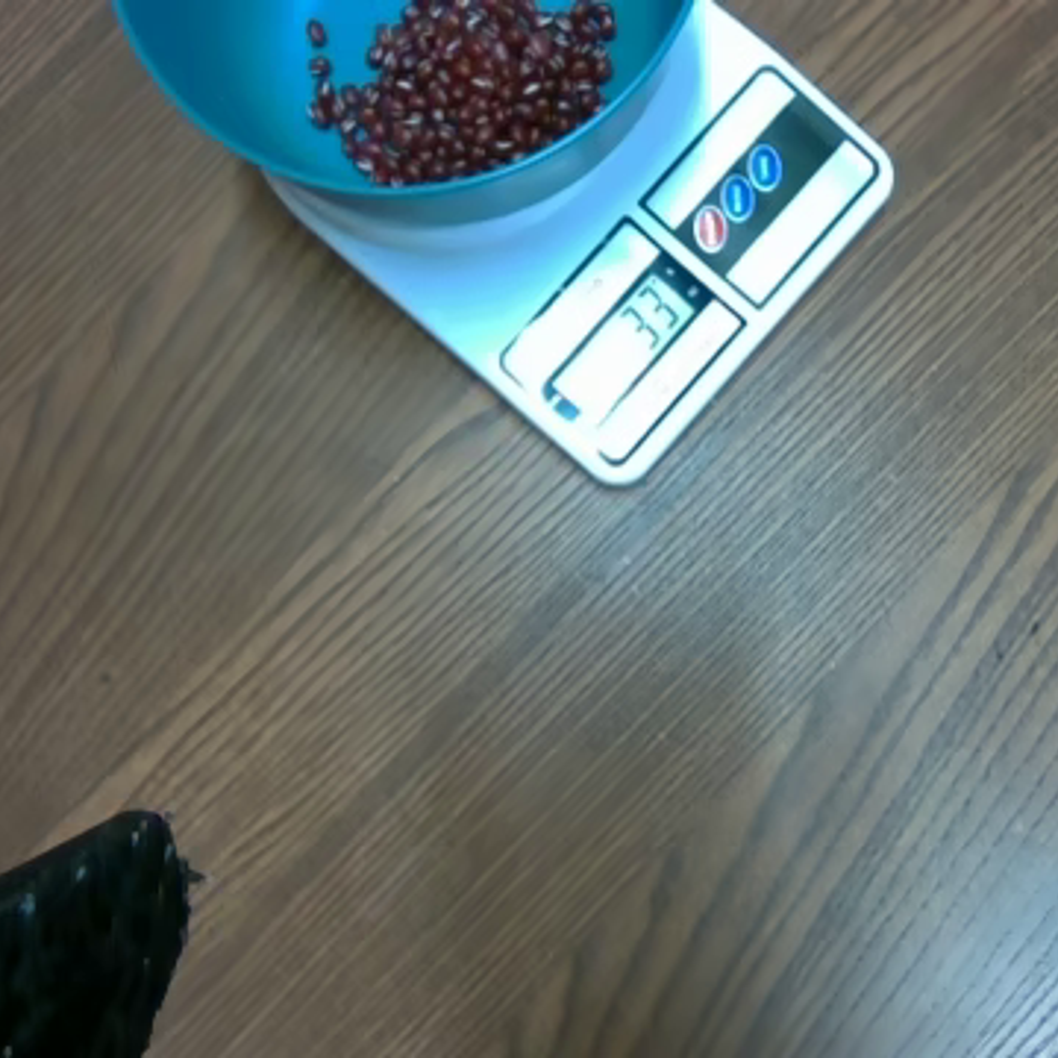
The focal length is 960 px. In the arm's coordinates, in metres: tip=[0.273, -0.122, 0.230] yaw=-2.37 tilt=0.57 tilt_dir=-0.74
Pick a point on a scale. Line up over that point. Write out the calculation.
Scale: pixel (692, 280)
Spot straight below the gripper: (673, 709)
Gap right in the picture: about 0.006 m
Gap up in the picture: about 0.146 m
Picture right, in the arm's axes = (cos(yaw), sin(yaw)) = (cos(-2.37), sin(-2.37)) = (-0.717, -0.697)
Picture up, in the arm's axes = (-sin(yaw), cos(yaw)) = (0.697, -0.717)
Move = gap right * picture right + gap up * picture up = 0.006 * (-0.717, -0.697) + 0.146 * (0.697, -0.717) = (0.097, -0.109) m
New position = tip + move = (0.273, -0.122) + (0.097, -0.109) = (0.370, -0.231) m
Length of the move = sqrt(0.097^2 + (-0.109)^2) = 0.146 m
Lined up before the move (within 0.02 m)? 0.146 >= 0.02, so no
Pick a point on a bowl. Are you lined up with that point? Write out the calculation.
Bowl: pixel (295, 133)
Spot straight below the gripper: (673, 709)
Gap right in the picture: about -0.121 m
Gap up in the picture: about 0.185 m
Picture right, in the arm's axes = (cos(yaw), sin(yaw)) = (cos(-2.37), sin(-2.37)) = (-0.717, -0.697)
Picture up, in the arm's axes = (-sin(yaw), cos(yaw)) = (0.697, -0.717)
Move = gap right * picture right + gap up * picture up = -0.121 * (-0.717, -0.697) + 0.185 * (0.697, -0.717) = (0.216, -0.048) m
New position = tip + move = (0.273, -0.122) + (0.216, -0.048) = (0.489, -0.170) m
Length of the move = sqrt(0.216^2 + (-0.048)^2) = 0.221 m
Lined up (within 0.02 m)? 0.221 >= 0.02, so no
